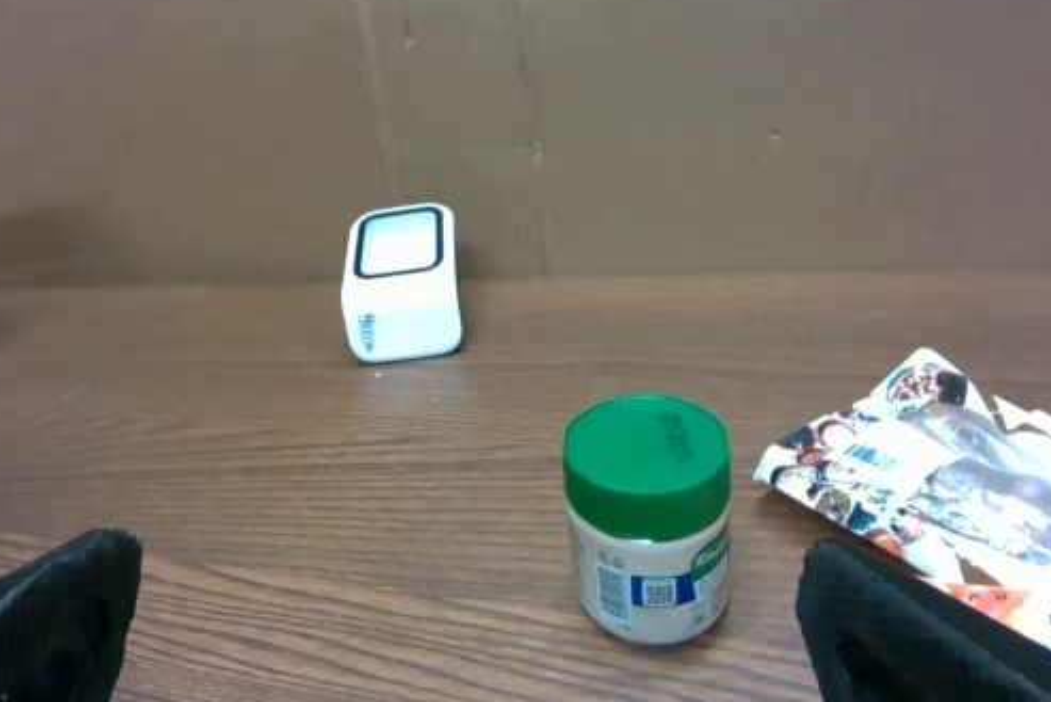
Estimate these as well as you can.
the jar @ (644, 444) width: 2.3 inches
